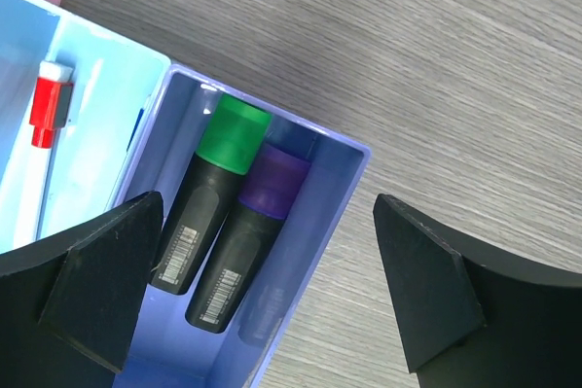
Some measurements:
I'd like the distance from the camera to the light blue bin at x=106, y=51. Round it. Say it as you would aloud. seven inches
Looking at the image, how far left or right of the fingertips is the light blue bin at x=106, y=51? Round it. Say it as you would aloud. left three inches
